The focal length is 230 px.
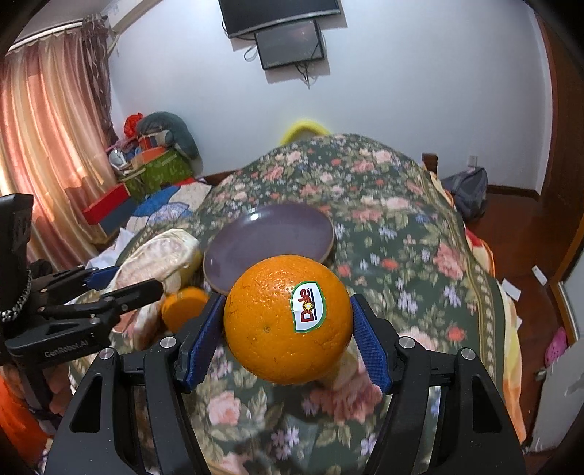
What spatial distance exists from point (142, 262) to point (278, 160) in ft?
1.918

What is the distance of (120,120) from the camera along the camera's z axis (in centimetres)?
153.4

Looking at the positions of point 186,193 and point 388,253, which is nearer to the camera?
point 388,253

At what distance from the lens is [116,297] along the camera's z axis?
12.0cm

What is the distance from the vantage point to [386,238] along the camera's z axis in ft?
0.975

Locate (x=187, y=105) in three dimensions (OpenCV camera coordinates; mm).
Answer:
(-768, -1066, 1410)

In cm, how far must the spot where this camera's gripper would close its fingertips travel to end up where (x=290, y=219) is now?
24.7

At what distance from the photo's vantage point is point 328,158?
60.8 centimetres

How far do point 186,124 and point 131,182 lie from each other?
2.085 feet

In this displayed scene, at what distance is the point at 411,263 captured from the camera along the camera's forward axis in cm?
26.0

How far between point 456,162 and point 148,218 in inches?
77.89

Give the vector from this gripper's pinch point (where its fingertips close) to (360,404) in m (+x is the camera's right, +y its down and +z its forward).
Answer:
(0.062, 0.099, 0.017)

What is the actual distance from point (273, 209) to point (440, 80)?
4.869ft

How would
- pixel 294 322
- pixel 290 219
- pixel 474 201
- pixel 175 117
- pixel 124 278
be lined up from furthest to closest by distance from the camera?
pixel 175 117 → pixel 474 201 → pixel 290 219 → pixel 124 278 → pixel 294 322

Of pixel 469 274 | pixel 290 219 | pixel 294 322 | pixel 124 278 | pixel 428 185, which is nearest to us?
pixel 294 322

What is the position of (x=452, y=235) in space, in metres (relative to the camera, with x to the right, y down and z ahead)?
(0.266, -0.011, 0.289)

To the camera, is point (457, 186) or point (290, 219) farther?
point (457, 186)

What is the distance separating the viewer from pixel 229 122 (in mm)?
1459

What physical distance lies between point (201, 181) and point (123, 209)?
18.83 inches

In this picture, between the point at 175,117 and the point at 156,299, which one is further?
the point at 175,117

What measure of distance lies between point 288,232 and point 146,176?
1525mm

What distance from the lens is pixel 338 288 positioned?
0.337 feet

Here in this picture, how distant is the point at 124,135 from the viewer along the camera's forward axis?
1.566 metres

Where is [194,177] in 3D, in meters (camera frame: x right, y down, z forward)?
(-0.801, -0.577, 1.829)

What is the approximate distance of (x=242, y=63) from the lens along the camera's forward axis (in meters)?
1.148

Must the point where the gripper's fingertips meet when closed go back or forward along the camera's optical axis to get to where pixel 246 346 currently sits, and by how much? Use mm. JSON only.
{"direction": "back", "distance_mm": 38}

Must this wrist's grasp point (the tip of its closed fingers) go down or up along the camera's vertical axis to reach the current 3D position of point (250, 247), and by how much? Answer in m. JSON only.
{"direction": "up", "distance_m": 0.029}
